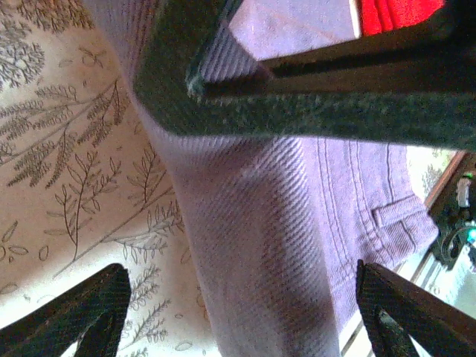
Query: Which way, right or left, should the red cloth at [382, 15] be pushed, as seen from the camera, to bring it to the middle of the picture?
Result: left
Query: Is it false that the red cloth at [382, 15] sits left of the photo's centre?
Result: yes
